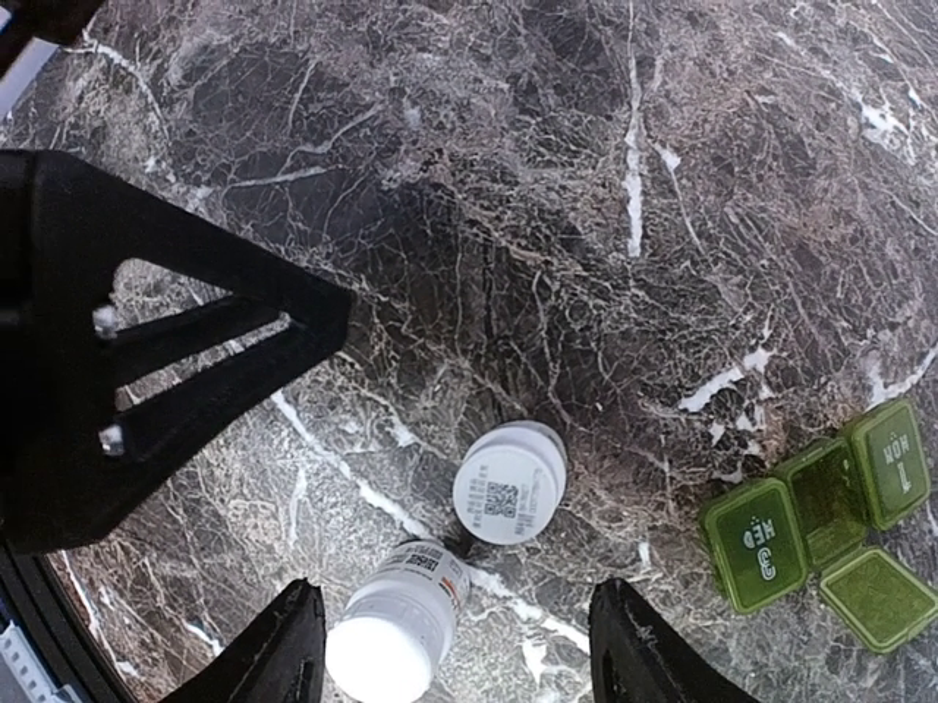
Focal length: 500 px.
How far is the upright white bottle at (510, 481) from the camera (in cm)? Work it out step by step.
True size ≈ 2.5 cm
Endpoints: (464, 458), (557, 505)
Size in pixels = √((557 - 464)² + (505 - 458)²) = 104 px
Distance = focal length × true size / size in pixels = 500 × 2.5 / 104 = 12.0 cm
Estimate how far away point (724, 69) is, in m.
0.161
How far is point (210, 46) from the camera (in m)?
0.203
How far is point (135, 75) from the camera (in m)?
0.212
